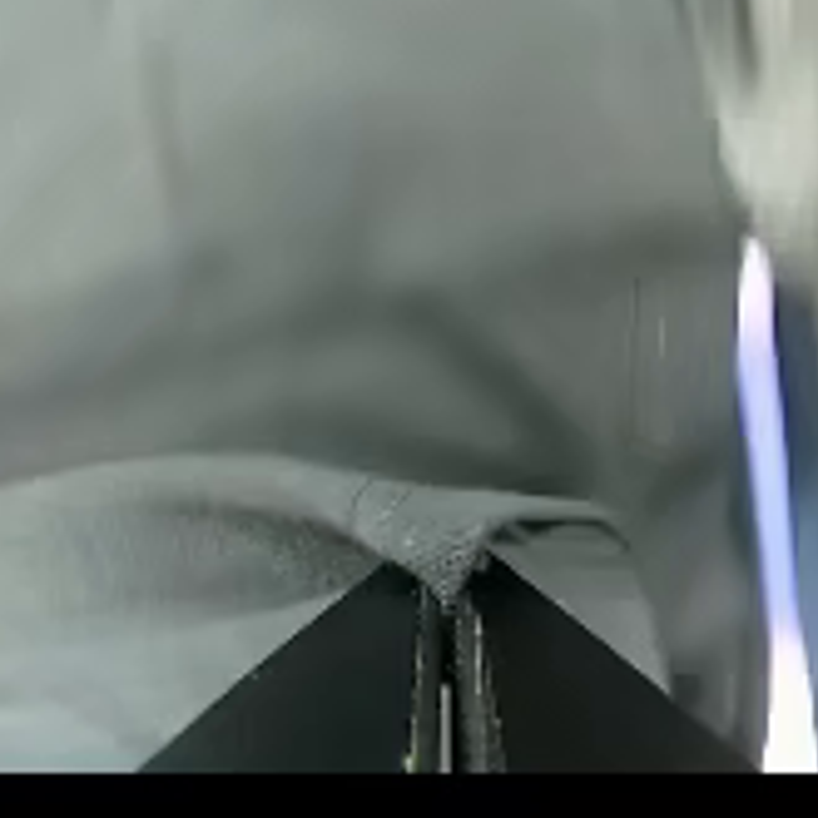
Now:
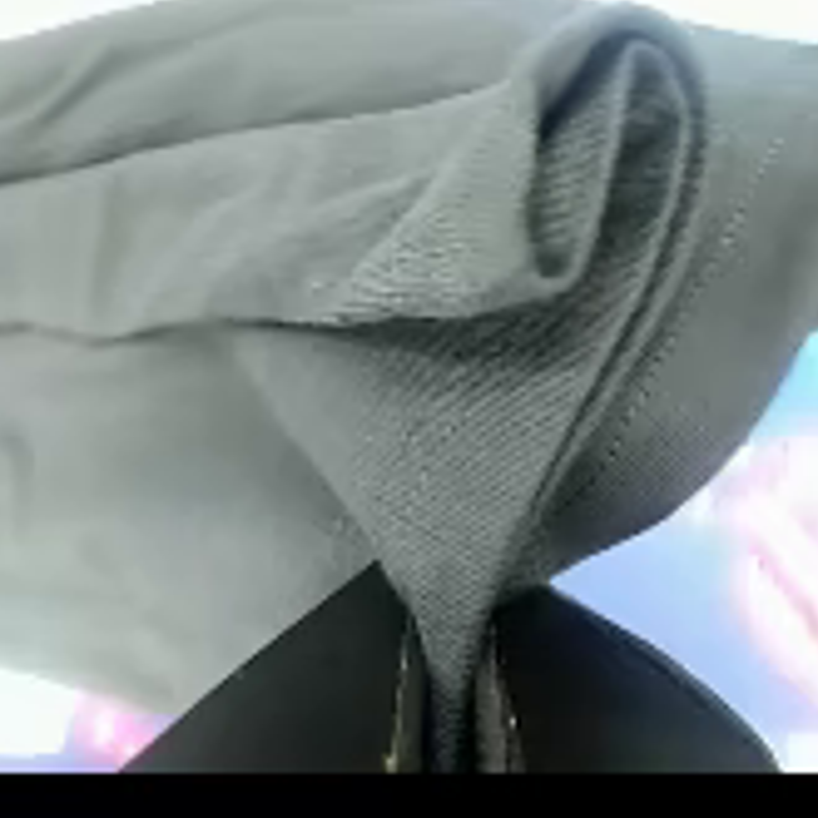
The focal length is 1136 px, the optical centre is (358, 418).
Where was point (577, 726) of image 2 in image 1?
on the gripper
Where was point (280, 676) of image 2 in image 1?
on the gripper
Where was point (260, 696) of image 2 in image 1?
on the gripper
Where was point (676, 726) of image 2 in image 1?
on the gripper
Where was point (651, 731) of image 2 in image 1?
on the gripper
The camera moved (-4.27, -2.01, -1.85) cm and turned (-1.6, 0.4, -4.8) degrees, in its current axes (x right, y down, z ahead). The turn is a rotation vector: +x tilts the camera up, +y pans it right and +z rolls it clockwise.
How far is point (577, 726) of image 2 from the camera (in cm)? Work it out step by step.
In image 1: it moves with the camera, so can't triangulate
Estimated depth ~ 11.3 cm
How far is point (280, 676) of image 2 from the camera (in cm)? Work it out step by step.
In image 1: it moves with the camera, so can't triangulate
Estimated depth ~ 12.2 cm
